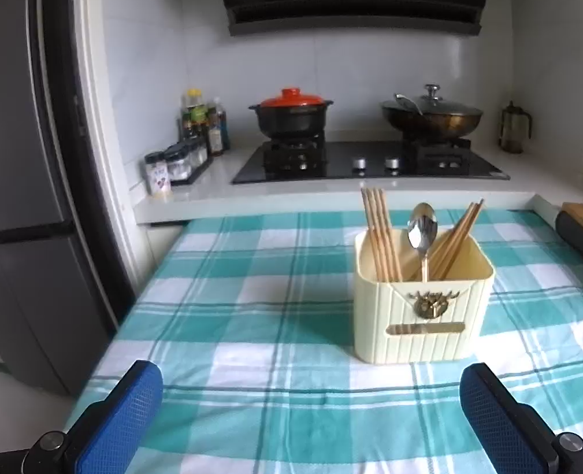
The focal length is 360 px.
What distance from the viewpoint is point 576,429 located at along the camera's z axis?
0.27 metres

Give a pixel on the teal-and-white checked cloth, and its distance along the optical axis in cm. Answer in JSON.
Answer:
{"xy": [255, 401], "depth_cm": 38.6}

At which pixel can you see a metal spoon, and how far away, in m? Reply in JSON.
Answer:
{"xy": [423, 233], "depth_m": 0.454}

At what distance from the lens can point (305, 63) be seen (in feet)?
3.98

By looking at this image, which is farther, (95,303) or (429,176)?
(95,303)

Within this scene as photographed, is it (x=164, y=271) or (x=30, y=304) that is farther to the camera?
(x=30, y=304)

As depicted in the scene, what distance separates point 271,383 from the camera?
41.0 centimetres

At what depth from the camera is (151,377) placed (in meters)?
0.10

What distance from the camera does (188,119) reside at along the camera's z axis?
1161mm

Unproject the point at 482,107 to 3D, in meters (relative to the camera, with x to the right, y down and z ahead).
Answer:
(0.743, -0.527, 1.201)

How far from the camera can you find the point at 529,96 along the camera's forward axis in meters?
1.03

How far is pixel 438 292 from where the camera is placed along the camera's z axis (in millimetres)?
361

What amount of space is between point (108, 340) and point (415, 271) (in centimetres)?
96.3

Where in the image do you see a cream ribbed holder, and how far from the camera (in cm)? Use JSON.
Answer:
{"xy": [422, 308], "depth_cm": 37.2}

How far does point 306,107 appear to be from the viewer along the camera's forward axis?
96.8cm

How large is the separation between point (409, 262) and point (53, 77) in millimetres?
862

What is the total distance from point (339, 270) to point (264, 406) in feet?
1.00

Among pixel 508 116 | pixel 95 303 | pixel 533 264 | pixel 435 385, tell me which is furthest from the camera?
pixel 508 116

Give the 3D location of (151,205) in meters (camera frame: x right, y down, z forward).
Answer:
(-0.359, -0.084, 0.867)

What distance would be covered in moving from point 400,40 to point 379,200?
38.80 inches
